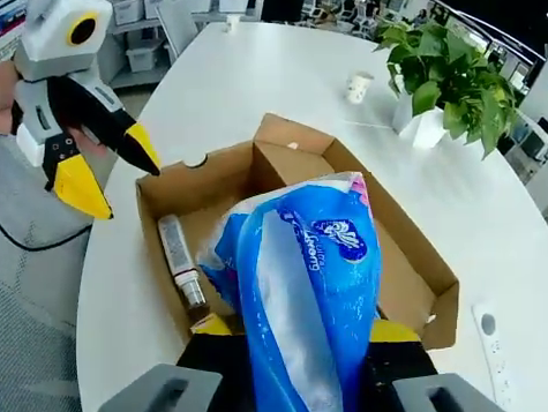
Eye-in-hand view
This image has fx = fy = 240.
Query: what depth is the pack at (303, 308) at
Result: 2.9 in
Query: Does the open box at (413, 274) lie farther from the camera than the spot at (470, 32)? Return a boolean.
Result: false
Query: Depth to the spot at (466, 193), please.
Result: 17.1 in
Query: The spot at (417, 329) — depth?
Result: 7.3 in
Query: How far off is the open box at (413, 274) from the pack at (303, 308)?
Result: 10.5 in
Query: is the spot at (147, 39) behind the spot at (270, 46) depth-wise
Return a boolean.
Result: true
